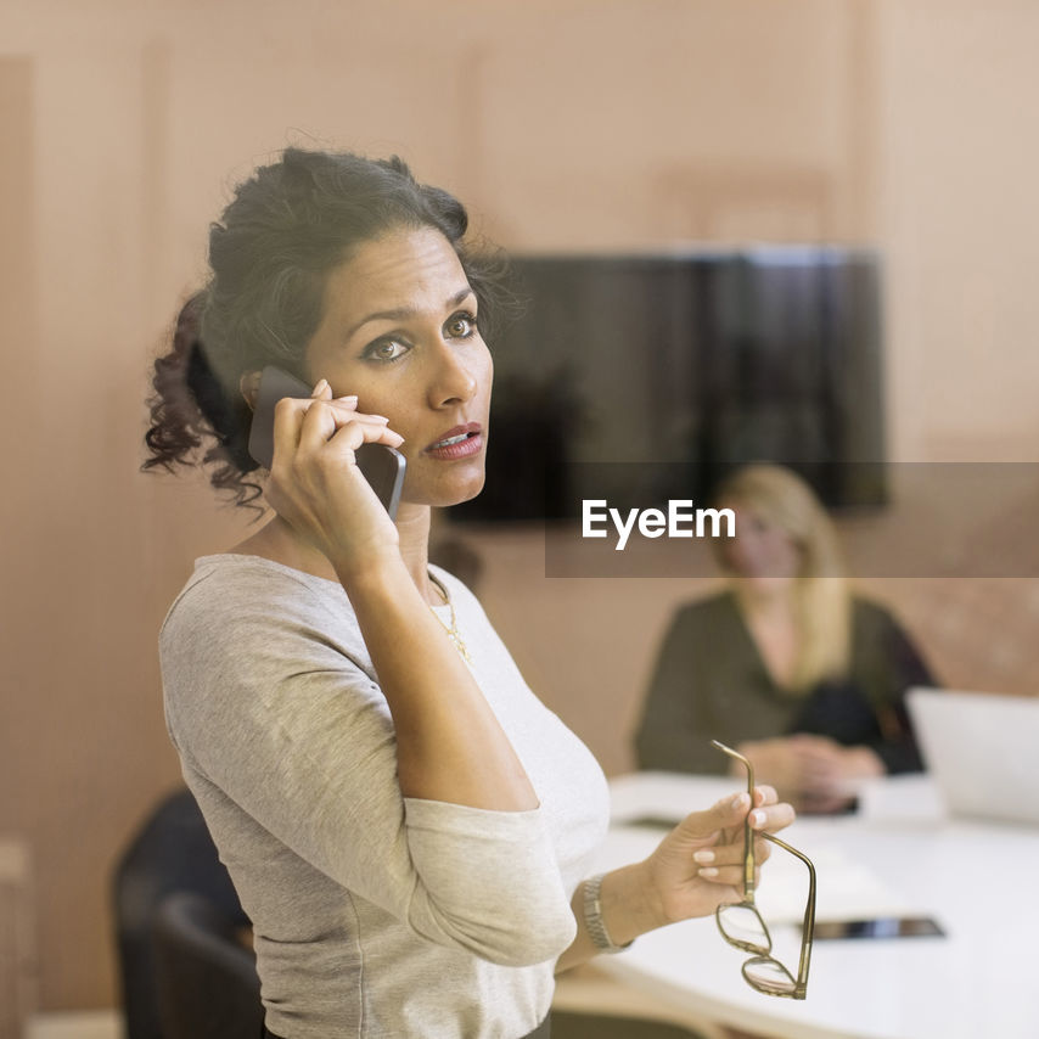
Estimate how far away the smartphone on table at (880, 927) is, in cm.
256.6
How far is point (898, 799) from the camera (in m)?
2.806
